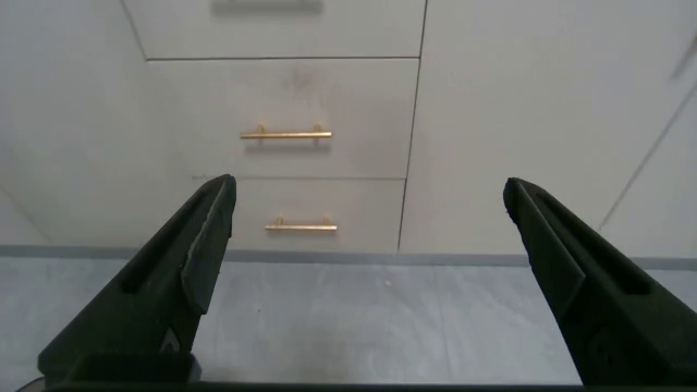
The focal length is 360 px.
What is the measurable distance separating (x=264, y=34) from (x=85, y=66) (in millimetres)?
296

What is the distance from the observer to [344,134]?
62.6cm

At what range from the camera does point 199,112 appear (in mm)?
603

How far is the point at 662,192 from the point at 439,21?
0.600 meters

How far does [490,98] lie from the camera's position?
1.870 ft

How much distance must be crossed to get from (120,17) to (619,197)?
0.942 meters

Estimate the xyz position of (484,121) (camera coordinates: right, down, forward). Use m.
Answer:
(0.230, -0.122, 0.600)

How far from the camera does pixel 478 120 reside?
1.964 ft

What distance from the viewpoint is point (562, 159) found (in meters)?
0.655

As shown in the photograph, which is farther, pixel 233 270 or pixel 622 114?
pixel 233 270

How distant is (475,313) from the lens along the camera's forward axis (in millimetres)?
752

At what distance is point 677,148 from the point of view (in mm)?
633

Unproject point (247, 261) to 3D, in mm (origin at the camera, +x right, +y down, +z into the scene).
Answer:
(-238, 163, 853)

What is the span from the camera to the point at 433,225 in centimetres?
79.1

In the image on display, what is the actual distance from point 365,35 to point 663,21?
0.403m

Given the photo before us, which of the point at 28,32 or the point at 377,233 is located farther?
the point at 377,233

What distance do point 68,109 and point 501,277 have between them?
36.49 inches

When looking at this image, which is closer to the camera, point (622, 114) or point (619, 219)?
point (622, 114)

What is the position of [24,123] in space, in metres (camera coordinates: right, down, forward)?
(-0.580, -0.126, 0.636)

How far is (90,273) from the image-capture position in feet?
2.754

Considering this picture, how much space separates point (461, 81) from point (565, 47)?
148mm
